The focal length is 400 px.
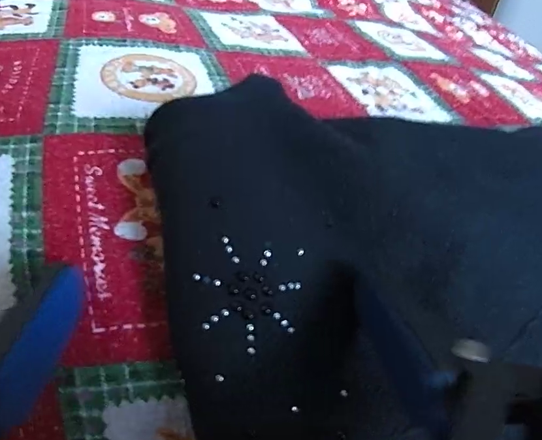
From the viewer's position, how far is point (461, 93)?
0.296m

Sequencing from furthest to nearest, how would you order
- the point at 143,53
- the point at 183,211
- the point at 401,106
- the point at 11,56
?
the point at 401,106
the point at 143,53
the point at 11,56
the point at 183,211

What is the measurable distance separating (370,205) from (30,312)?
0.106 metres

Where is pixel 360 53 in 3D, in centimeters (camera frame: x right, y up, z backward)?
(7.9, 13.7, -31.2)

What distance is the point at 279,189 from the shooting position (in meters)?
0.125

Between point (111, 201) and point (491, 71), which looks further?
point (491, 71)

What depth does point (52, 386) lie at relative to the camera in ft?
0.293

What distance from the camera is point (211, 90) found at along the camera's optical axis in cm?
20.1

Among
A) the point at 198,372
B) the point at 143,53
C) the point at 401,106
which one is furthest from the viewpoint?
the point at 401,106

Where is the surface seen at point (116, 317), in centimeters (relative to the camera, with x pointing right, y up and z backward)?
(-4.4, -3.0, -10.9)

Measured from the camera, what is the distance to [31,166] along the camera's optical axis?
0.130 m

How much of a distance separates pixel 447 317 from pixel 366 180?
0.177 ft

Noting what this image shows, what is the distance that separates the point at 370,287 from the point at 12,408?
0.088 m

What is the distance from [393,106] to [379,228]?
0.513 ft

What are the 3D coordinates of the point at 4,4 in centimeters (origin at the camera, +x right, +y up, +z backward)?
(-19.5, 15.5, -21.5)

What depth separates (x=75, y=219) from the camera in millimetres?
124

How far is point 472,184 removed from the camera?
15.6cm

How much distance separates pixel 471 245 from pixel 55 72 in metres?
0.203

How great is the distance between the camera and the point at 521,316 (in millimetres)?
124

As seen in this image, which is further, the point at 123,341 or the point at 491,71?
the point at 491,71

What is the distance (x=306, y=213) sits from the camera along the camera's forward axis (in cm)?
12.4

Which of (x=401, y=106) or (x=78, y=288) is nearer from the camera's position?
(x=78, y=288)

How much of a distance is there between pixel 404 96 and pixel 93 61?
0.686ft
